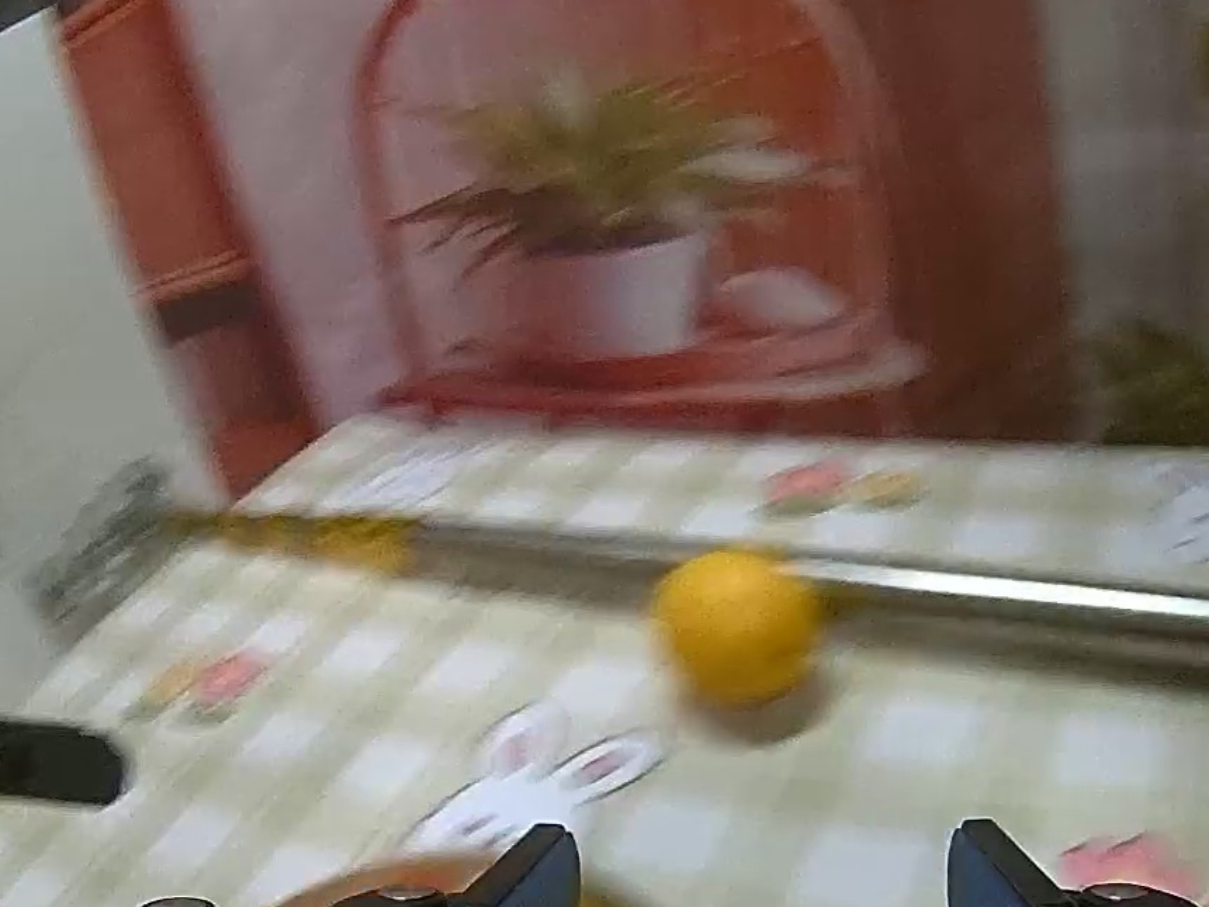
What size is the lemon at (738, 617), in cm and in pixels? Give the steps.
Actual size ≈ 5.5 cm
Endpoints: (711, 553), (773, 698)
Size in pixels = sqrt((773 - 711)^2 + (698 - 553)^2) = 158 px
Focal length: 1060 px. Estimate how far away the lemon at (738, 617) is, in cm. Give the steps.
Depth = focal length * actual size / size in pixels = 1060 * 5.5 / 158 = 36.9 cm
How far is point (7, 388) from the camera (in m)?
1.16
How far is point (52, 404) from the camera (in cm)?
118.5
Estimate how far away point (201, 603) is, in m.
0.53
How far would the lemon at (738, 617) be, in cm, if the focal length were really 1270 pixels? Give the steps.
Depth = focal length * actual size / size in pixels = 1270 * 5.5 / 158 = 44.2 cm
